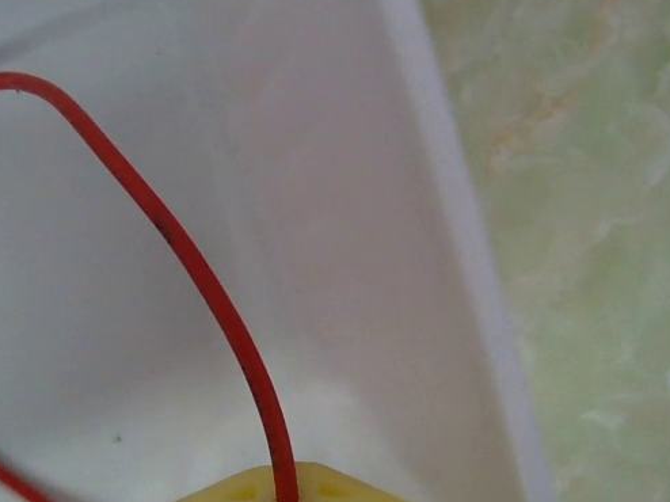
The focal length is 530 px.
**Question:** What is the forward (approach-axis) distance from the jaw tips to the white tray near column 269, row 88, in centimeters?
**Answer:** 6.8 cm

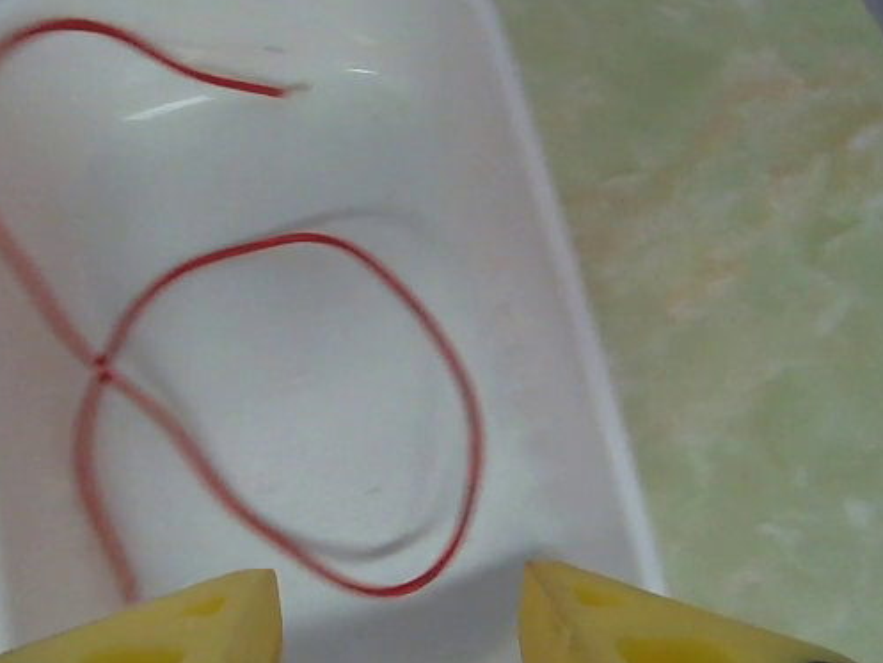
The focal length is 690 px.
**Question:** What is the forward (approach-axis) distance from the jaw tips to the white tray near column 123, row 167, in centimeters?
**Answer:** 17.9 cm

